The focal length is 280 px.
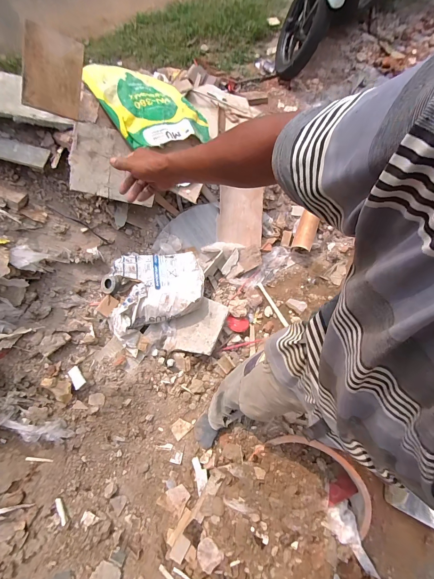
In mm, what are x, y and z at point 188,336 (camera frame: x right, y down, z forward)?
(-120, 198, 1179)

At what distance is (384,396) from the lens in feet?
0.93

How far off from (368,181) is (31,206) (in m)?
1.14

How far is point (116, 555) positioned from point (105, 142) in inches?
57.33

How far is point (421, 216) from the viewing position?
182 mm

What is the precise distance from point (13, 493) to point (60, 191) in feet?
3.42

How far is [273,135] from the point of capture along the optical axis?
373 millimetres

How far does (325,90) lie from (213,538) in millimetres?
2209

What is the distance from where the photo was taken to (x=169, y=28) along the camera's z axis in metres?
1.79

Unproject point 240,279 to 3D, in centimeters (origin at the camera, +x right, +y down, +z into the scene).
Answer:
(11.2, -4.9, 133.9)

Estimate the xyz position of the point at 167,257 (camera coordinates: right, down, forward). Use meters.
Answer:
(-0.206, -0.134, 1.154)

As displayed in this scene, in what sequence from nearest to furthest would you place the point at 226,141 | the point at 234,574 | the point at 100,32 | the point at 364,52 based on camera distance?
the point at 226,141, the point at 234,574, the point at 364,52, the point at 100,32

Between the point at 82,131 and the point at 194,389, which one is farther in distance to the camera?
the point at 194,389

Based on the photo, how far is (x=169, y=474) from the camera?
43.16 inches

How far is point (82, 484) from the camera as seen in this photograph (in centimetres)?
101.4

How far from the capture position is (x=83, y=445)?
101.3 cm

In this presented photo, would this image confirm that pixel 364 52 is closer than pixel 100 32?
Yes

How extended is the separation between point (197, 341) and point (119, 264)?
44.3cm

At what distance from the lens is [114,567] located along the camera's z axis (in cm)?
93.8

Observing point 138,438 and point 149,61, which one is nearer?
point 138,438

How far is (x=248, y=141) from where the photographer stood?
394mm

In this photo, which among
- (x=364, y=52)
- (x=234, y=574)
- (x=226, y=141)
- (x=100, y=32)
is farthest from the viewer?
(x=100, y=32)

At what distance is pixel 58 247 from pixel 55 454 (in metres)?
0.75
